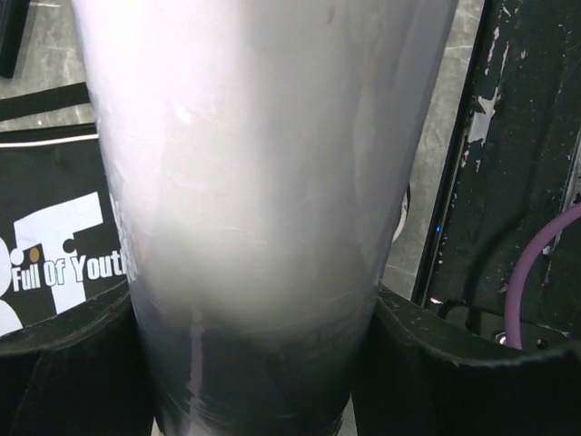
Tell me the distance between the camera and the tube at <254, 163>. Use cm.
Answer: It's 5.7 cm away.
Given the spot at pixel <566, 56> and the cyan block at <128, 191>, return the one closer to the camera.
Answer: I can't spot any cyan block.
